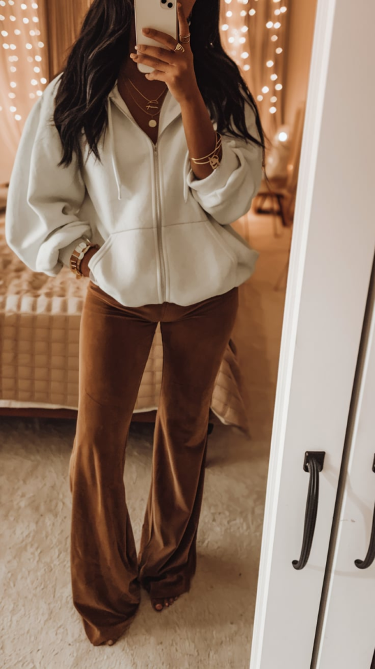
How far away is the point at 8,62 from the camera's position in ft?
8.93

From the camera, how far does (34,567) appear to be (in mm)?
1367

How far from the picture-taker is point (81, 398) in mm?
1040

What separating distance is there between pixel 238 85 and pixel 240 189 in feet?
0.60

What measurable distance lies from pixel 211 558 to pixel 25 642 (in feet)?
1.62

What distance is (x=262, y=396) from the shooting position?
84.1 inches

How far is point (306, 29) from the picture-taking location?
11.1 feet

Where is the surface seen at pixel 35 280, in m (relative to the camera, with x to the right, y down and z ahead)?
(-0.56, -0.20, 1.95)

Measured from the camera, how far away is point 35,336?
1693 millimetres

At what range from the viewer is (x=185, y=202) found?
0.94m

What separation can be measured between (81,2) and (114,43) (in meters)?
1.21

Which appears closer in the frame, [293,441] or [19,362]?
[293,441]

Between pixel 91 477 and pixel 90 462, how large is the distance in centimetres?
4

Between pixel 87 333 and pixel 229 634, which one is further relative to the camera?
pixel 229 634

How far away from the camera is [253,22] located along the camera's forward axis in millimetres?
3318

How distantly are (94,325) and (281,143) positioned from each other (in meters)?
3.25

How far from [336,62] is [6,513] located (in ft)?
4.91

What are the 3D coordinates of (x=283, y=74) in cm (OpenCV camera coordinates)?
(67, -180, 367)

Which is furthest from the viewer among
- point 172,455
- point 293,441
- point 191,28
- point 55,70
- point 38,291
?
point 55,70

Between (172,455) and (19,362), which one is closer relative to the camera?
(172,455)

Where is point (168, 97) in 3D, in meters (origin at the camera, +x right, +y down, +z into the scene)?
(-0.03, -0.41, 0.91)

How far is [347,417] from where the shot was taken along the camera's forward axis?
49 cm

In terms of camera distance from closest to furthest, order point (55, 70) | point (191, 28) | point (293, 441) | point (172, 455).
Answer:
point (293, 441) → point (191, 28) → point (172, 455) → point (55, 70)
